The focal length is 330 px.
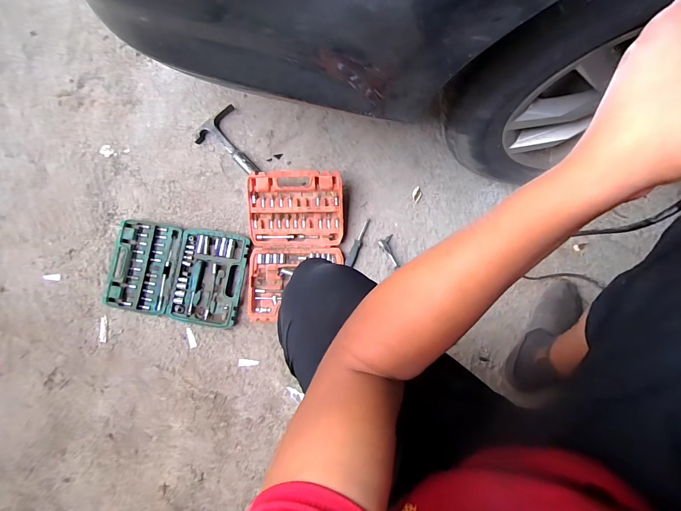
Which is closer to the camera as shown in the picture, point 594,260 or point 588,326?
point 588,326

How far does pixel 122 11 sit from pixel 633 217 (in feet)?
3.77

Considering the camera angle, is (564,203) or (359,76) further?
(359,76)

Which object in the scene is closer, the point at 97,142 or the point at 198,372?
the point at 198,372

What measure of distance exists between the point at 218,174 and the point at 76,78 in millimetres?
567

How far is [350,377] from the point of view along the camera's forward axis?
0.29 metres

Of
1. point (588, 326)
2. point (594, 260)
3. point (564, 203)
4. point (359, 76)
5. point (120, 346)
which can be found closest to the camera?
point (564, 203)

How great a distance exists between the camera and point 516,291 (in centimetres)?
83.5

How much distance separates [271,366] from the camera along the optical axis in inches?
34.44

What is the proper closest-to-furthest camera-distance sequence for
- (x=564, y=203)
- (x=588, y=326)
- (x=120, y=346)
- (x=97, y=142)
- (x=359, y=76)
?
1. (x=564, y=203)
2. (x=359, y=76)
3. (x=588, y=326)
4. (x=120, y=346)
5. (x=97, y=142)

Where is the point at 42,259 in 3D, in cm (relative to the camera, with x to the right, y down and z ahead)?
(-88.1, 1.1, 96.9)

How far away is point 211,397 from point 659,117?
0.99 m

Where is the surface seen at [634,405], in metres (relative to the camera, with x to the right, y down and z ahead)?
(0.351, 0.178, 0.391)

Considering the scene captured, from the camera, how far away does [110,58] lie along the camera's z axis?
1016 millimetres

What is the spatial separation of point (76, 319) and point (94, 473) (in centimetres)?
42.2

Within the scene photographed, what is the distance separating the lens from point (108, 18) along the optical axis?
0.54 metres

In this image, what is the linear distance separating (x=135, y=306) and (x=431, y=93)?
3.058ft

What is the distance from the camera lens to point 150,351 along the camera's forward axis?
918 mm

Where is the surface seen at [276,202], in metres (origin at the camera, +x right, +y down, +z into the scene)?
(-0.171, -0.141, 0.879)

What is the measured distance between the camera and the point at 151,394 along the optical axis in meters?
0.89

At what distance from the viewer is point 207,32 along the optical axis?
1.590 ft

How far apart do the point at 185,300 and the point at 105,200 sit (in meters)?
0.43

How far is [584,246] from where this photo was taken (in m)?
0.81
